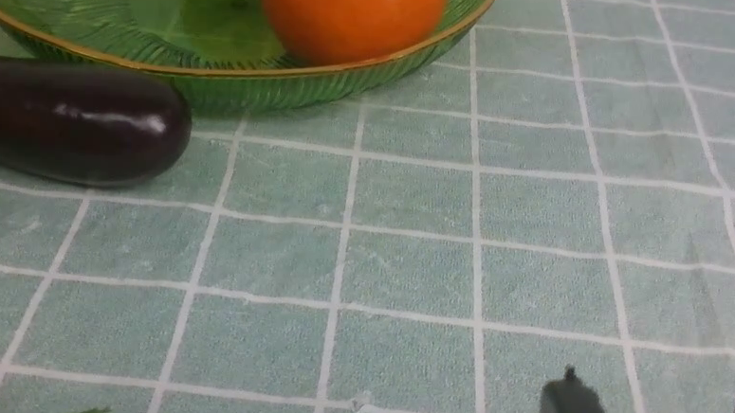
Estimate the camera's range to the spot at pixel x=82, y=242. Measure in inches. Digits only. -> 11.6
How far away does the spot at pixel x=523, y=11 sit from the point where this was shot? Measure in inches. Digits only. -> 17.5
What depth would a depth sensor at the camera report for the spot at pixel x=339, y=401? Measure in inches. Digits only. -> 10.0
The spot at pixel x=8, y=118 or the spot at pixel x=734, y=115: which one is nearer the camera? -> spot at pixel x=8, y=118
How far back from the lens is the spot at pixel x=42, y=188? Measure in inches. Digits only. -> 12.4
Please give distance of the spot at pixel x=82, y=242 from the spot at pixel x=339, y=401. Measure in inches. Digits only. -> 4.3
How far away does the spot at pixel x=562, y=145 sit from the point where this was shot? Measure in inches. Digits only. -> 14.1
